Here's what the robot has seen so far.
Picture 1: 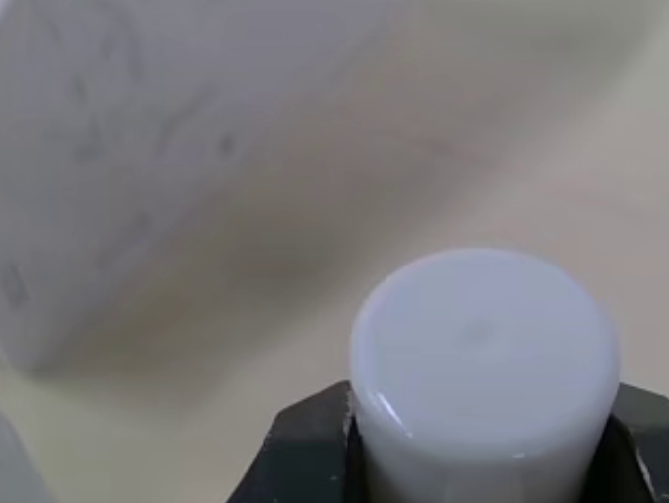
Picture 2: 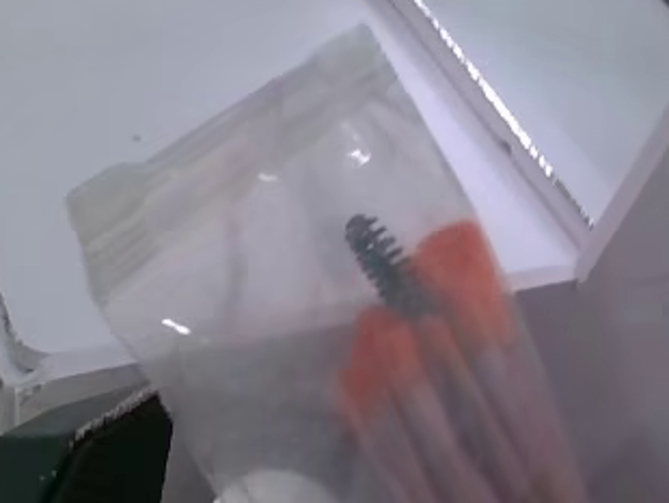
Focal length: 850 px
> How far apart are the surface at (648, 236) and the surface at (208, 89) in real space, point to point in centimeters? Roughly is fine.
10
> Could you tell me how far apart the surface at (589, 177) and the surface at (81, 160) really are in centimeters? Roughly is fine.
12
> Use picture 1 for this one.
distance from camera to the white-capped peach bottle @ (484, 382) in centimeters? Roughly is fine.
7
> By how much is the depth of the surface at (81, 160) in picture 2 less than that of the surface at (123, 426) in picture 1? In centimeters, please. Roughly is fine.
4
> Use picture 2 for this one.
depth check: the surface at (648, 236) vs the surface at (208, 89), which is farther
surface at (208, 89)
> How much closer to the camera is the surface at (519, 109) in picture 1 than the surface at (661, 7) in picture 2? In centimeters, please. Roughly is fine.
4
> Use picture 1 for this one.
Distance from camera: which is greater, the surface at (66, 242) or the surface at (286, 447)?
surface at (66, 242)
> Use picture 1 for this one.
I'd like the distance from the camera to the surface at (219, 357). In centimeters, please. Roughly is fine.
22
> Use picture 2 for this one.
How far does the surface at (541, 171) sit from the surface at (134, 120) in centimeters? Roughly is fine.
10
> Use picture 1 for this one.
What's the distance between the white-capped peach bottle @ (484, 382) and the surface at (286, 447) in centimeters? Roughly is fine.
2
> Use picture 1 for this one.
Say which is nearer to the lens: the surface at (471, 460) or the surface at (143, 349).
surface at (471, 460)
